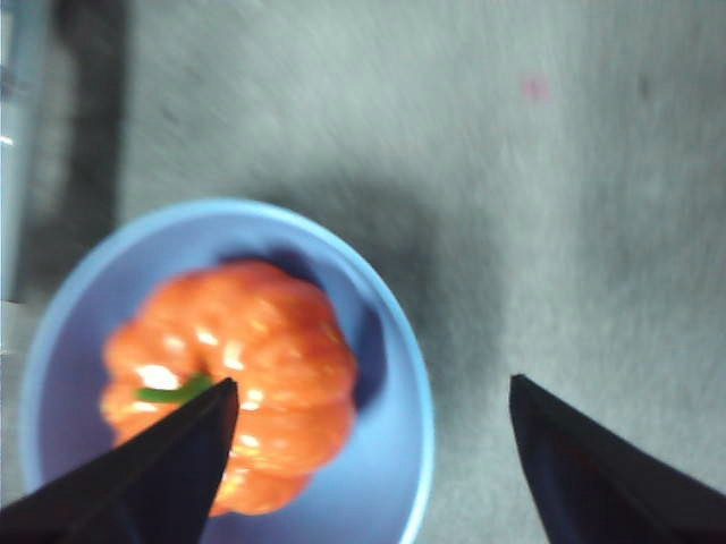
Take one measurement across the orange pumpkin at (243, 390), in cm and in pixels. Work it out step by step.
True size ≈ 7.6 cm
Opposite edges: (147, 300), (322, 464)
Size in the image = √((322 − 147)² + (464 − 300)²) = 240 px
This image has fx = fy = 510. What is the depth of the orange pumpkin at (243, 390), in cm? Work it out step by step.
Distance from the camera = focal length × true size / size in the image = 510 × 7.6 / 240 = 16.1 cm
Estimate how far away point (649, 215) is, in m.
0.179
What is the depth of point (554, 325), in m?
0.183
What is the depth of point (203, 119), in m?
0.229
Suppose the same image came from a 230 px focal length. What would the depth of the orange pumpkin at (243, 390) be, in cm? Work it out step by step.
Distance from the camera = focal length × true size / size in the image = 230 × 7.6 / 240 = 7.3 cm
